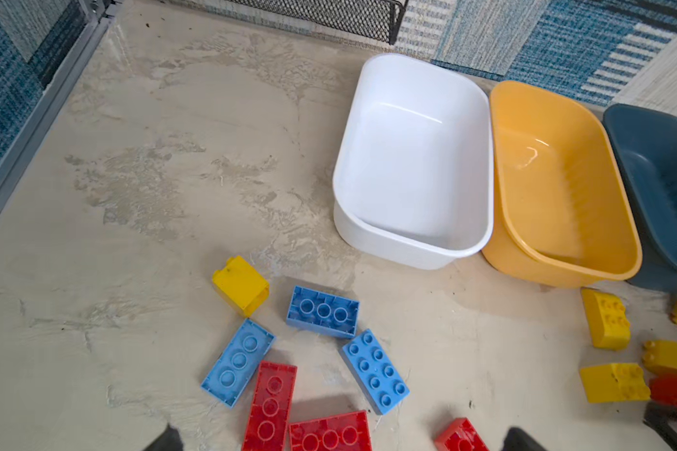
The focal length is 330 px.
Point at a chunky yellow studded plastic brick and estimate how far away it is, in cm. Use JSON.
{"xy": [614, 381], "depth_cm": 31.3}
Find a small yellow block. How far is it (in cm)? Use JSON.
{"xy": [242, 287], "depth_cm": 28.6}
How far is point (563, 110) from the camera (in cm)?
43.4
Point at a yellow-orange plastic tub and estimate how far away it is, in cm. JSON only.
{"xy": [565, 236], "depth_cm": 41.4}
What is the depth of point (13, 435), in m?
0.241
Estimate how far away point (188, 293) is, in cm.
30.6
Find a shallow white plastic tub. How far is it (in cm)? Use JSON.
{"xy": [414, 170], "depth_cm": 41.2}
